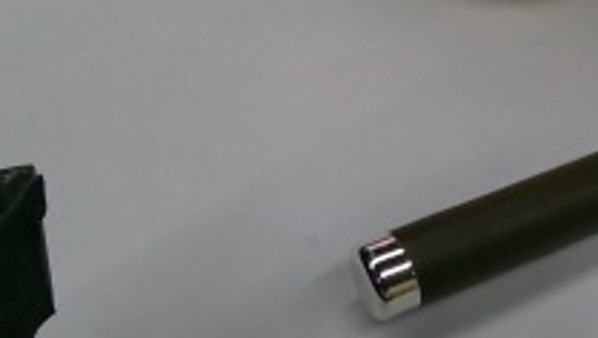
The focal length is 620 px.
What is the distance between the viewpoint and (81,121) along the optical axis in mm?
201

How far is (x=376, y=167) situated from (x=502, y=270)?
48 millimetres

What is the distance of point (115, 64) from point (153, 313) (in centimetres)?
9.6

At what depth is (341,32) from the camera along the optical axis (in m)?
0.21

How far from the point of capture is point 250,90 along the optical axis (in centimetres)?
20.1

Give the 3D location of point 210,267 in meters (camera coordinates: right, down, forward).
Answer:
(-0.023, 0.026, 0.164)

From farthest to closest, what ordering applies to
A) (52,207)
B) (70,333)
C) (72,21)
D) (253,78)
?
(72,21)
(253,78)
(52,207)
(70,333)

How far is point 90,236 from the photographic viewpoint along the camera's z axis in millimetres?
175

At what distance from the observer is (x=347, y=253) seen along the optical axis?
0.16 metres

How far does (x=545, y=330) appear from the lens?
0.469 feet

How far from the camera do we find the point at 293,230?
0.551 feet

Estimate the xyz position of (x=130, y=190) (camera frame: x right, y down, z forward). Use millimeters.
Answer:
(-49, 6, 183)

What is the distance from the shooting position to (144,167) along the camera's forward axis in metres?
0.19

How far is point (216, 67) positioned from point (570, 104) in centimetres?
11.2

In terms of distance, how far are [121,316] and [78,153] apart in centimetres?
5.9

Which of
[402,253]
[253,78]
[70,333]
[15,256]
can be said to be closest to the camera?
[15,256]

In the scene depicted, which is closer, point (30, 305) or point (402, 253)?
point (30, 305)

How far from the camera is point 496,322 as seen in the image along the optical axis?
0.15 meters

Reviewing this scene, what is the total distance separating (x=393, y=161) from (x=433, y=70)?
0.04 metres

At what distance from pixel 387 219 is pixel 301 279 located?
0.094 ft

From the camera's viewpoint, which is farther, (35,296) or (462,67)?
(462,67)

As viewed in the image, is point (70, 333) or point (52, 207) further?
point (52, 207)

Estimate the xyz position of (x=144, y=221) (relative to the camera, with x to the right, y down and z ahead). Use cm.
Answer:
(-4.3, 1.5, 17.5)
